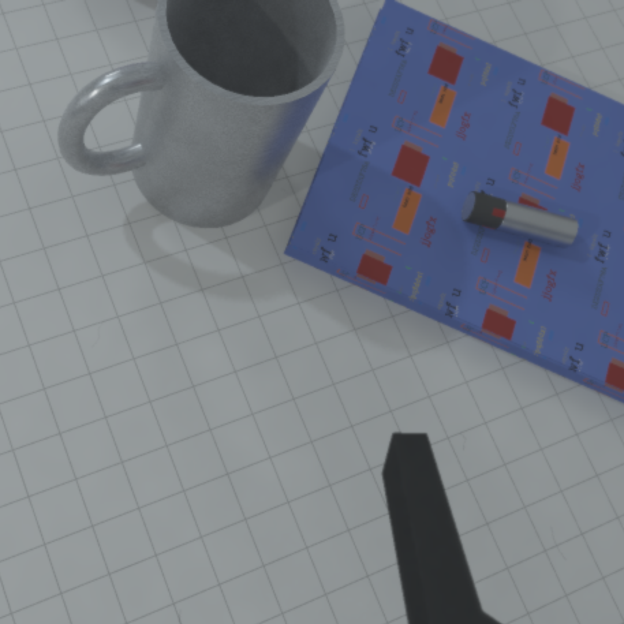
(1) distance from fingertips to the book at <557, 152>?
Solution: Around 0.347 metres
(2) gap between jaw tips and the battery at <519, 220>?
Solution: Around 0.296 metres
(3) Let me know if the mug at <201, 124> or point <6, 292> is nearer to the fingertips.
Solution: The mug at <201, 124>
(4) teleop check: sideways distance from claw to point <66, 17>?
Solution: 0.057 metres left
